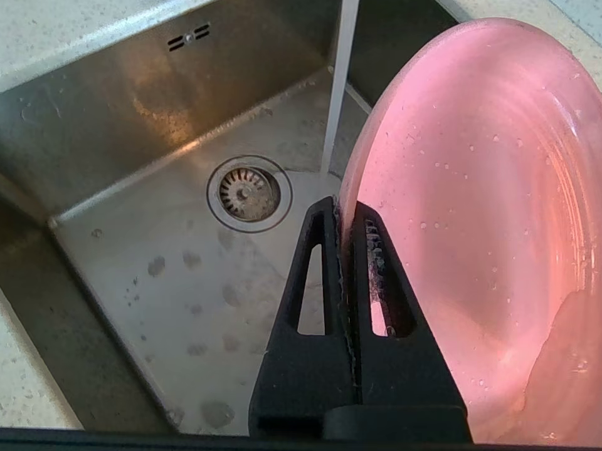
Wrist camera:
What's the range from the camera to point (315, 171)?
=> 23.6 inches.
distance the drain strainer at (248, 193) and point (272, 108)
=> 5.8 inches.
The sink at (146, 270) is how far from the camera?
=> 20.2 inches.
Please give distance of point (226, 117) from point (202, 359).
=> 13.1 inches.
